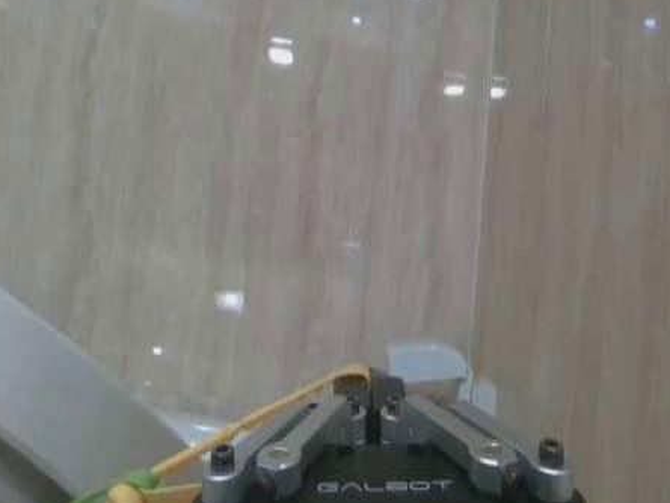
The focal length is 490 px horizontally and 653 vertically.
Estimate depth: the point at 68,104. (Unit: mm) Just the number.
855
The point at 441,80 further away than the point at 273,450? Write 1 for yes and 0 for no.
1
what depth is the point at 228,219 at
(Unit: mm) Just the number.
849
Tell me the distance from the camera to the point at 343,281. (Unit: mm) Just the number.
849
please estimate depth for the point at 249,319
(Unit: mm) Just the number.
842
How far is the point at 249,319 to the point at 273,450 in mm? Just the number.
726
